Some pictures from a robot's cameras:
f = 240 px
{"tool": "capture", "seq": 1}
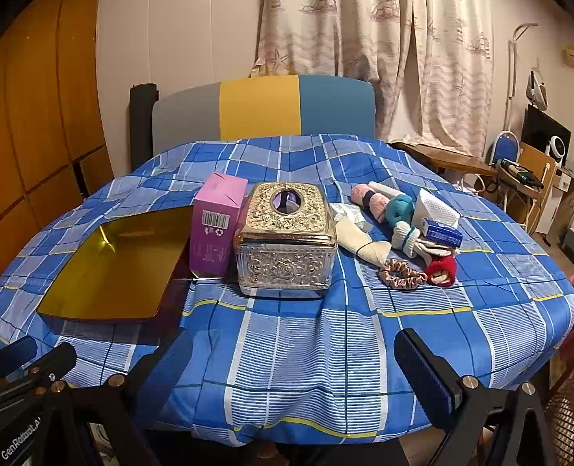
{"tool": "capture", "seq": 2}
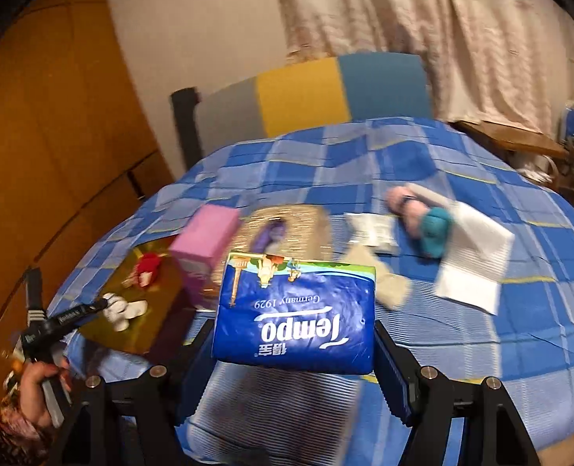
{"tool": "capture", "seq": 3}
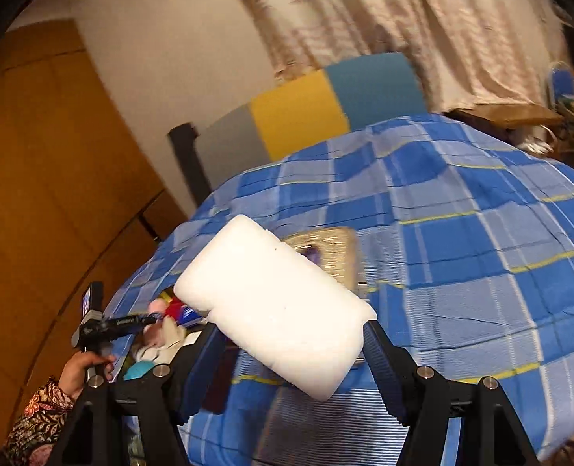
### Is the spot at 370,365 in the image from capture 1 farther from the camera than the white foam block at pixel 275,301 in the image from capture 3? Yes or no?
yes

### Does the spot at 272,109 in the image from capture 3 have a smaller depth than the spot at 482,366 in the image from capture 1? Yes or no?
no

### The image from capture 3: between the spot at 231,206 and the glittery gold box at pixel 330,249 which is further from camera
the spot at 231,206

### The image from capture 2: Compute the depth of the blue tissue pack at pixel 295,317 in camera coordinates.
9.2 centimetres

